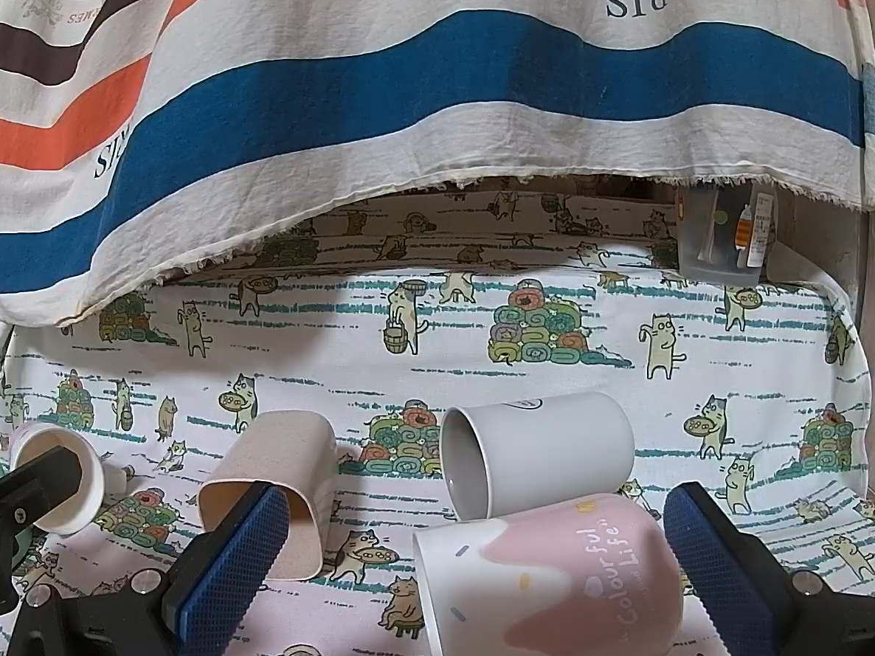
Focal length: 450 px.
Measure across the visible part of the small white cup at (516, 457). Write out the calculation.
Actual size ~ 13.0 cm
Opposite edges: (442, 466), (634, 443)
Size in pixels = sqrt((634 - 442)**2 + (466 - 443)**2) = 193 px
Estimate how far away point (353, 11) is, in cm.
24.0
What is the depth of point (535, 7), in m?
0.225
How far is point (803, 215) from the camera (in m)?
0.362
